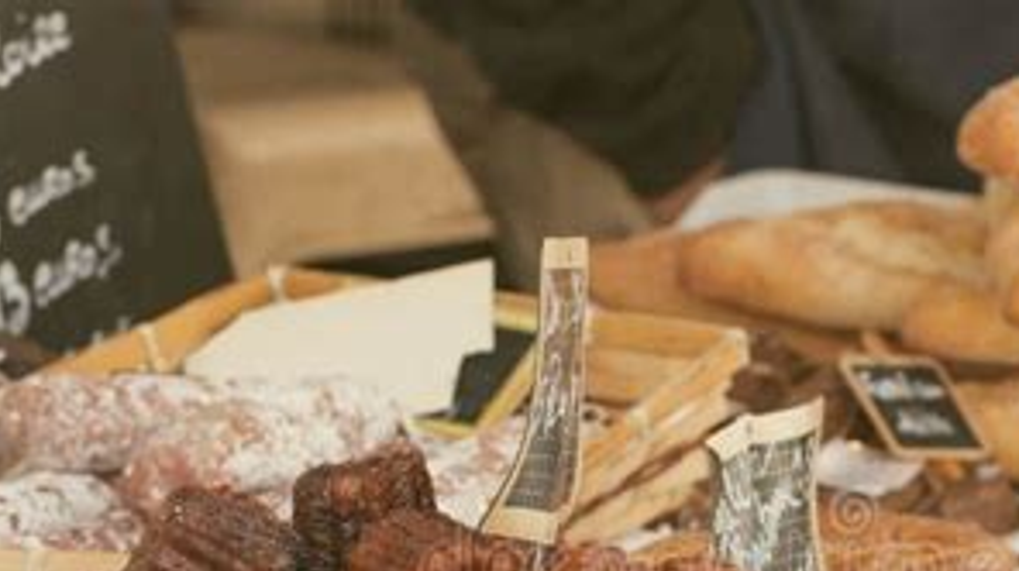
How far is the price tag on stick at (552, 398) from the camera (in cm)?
297.9
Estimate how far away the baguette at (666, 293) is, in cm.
545.3
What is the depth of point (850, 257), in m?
5.277
